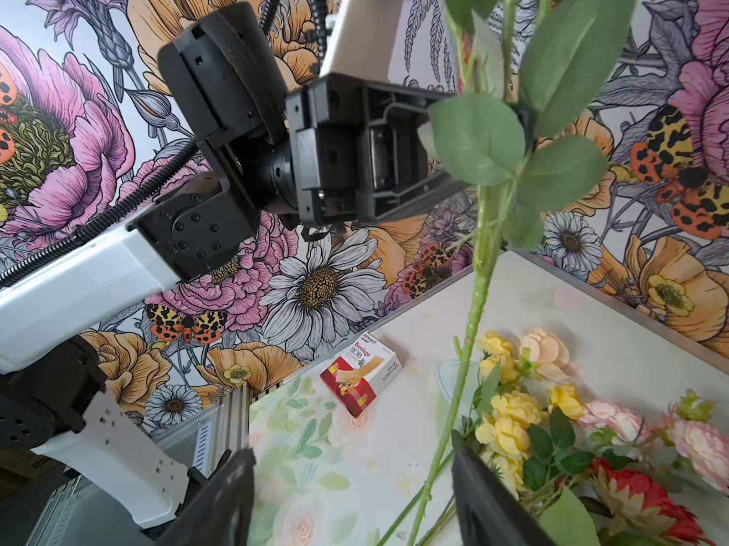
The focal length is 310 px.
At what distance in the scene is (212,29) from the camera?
0.620 ft

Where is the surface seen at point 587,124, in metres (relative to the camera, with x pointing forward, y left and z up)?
(0.440, -0.305, 0.189)

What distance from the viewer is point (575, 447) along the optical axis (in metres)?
0.365

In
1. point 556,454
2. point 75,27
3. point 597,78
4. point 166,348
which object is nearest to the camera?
point 597,78

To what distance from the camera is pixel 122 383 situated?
0.640 metres

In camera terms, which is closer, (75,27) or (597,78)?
(597,78)

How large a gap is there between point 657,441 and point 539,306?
25.3 centimetres

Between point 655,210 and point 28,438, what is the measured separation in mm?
721

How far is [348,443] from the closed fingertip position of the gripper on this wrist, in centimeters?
47.5

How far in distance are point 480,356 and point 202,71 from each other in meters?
0.520

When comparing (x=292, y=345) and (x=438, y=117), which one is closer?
(x=438, y=117)

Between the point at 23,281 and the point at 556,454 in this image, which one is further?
the point at 556,454

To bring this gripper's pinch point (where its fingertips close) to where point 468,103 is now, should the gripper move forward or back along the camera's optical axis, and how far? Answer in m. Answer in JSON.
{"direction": "forward", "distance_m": 0.037}

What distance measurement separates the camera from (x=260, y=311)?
0.668m

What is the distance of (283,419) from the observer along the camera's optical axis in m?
0.610

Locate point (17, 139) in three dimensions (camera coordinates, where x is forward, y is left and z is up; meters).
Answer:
(0.435, 0.507, 0.182)

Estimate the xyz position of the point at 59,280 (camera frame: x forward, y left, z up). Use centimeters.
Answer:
(22.7, 23.6, -0.6)

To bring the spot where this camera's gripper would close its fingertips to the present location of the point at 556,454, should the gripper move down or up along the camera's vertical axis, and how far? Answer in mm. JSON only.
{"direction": "down", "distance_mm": 144}

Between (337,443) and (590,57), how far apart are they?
1.806 ft

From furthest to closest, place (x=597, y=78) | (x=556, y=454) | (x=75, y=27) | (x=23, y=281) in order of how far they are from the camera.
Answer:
(x=75, y=27)
(x=556, y=454)
(x=23, y=281)
(x=597, y=78)

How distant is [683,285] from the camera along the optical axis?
420mm

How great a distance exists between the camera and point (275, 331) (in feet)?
2.292

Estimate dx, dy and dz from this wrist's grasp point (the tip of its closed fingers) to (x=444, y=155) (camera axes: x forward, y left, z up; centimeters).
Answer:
(4.8, -3.8, 10.3)

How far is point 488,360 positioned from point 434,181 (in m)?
0.411

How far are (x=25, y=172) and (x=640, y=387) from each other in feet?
3.057

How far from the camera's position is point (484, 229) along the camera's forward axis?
14.9cm

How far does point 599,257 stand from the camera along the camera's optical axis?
522 mm
